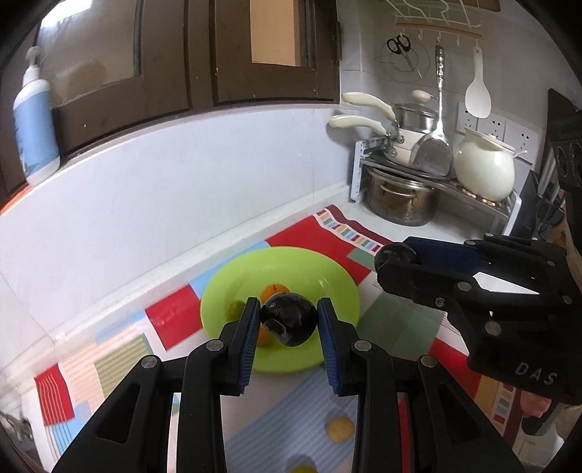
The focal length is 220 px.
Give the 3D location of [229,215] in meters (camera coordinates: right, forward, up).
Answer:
(-0.095, 0.348, 0.050)

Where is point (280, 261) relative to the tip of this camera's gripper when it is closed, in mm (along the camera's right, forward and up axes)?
(-13, 229, 11)

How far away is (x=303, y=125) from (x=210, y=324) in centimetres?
36.0

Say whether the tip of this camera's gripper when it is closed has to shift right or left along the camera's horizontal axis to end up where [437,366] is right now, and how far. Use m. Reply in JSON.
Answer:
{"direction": "right", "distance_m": 0.052}

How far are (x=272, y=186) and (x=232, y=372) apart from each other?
0.35 meters

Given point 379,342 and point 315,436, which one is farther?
point 379,342

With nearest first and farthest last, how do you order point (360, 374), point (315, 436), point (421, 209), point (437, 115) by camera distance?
point (360, 374), point (315, 436), point (437, 115), point (421, 209)

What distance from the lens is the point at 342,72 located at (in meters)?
0.43

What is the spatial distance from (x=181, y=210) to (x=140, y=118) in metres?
0.16

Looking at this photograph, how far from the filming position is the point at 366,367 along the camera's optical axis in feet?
0.21

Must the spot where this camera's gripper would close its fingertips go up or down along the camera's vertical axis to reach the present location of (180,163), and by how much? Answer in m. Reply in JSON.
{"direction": "up", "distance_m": 0.143}

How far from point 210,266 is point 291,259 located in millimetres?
130

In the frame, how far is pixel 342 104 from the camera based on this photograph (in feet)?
1.60

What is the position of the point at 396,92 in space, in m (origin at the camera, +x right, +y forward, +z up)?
(0.282, 0.435, 0.405)

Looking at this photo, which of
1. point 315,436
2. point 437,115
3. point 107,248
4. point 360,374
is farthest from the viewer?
point 437,115

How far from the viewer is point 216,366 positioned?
68 millimetres

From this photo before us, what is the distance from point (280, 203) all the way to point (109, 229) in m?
0.30

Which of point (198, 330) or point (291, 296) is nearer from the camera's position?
point (291, 296)

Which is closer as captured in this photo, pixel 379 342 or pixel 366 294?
pixel 379 342

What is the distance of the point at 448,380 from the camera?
49 millimetres

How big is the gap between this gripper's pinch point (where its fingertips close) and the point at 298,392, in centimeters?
14.4

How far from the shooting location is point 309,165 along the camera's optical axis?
16.77 inches

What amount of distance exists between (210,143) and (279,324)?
26.2 centimetres

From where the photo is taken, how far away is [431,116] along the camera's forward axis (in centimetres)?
34.1

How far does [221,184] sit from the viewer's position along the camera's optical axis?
312 mm

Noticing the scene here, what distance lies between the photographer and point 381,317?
27.9 cm

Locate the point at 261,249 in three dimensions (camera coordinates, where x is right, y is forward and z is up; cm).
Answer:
(-4.6, 37.4, -0.5)
